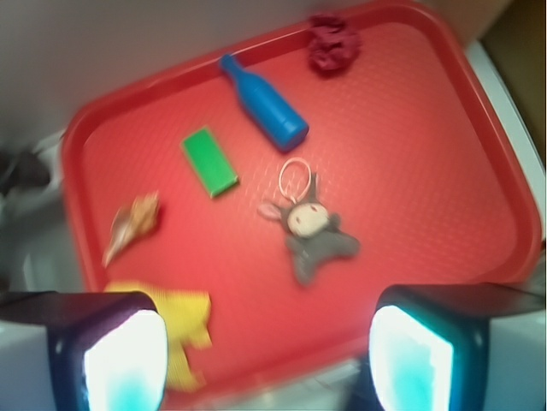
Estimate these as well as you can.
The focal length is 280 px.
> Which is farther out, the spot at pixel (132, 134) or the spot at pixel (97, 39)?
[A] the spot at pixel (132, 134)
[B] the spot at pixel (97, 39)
A
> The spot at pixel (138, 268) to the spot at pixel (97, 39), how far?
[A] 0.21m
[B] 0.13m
A
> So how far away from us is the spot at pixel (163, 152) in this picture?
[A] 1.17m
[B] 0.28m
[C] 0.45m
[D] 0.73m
B
